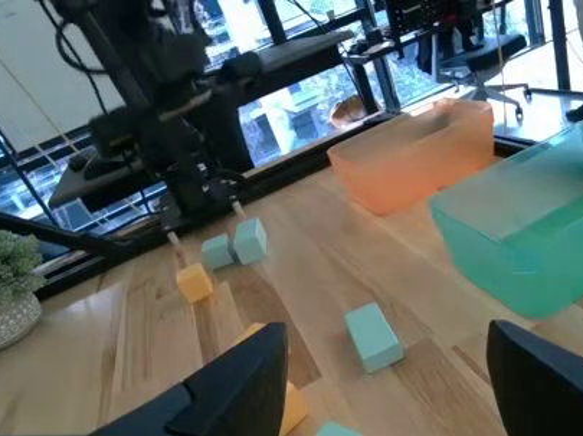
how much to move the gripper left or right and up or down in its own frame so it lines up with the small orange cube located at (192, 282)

Left: 0.184 m, down: 0.150 m.

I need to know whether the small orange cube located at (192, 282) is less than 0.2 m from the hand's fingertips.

No.

